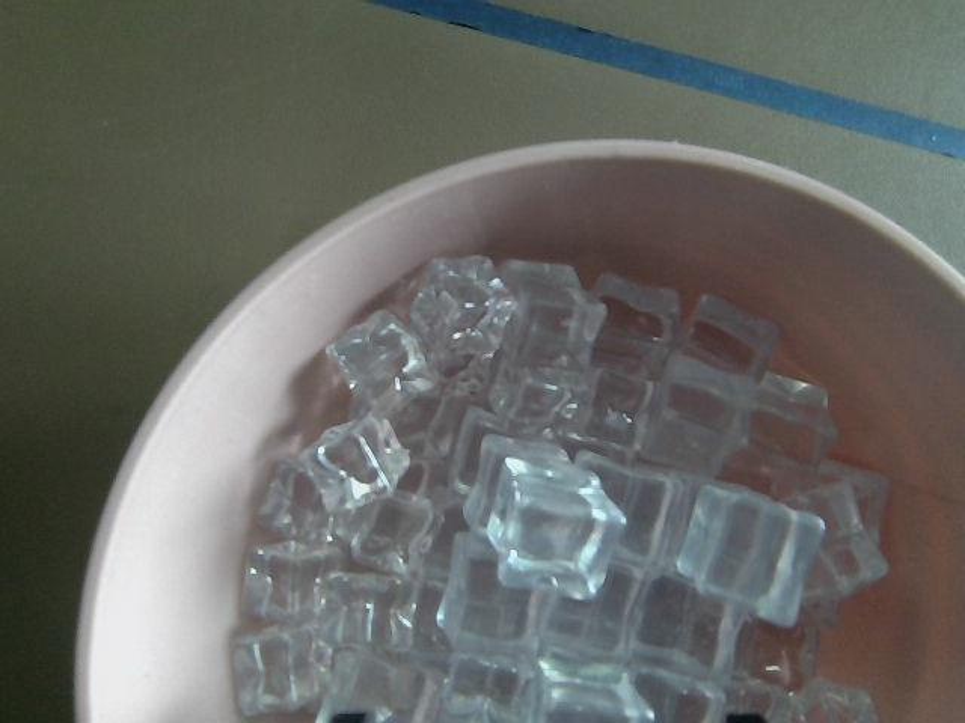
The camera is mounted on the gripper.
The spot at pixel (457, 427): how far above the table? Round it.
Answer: 5 cm
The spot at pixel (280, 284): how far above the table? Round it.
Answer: 10 cm
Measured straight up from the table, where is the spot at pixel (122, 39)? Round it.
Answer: 0 cm
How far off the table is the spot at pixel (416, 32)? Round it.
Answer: 0 cm
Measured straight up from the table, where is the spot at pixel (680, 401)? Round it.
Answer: 5 cm
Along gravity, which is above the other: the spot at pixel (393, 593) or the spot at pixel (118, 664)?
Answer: The spot at pixel (118, 664)
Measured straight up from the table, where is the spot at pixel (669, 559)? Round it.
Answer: 6 cm
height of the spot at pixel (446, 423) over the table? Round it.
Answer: 5 cm
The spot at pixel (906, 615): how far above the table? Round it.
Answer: 5 cm
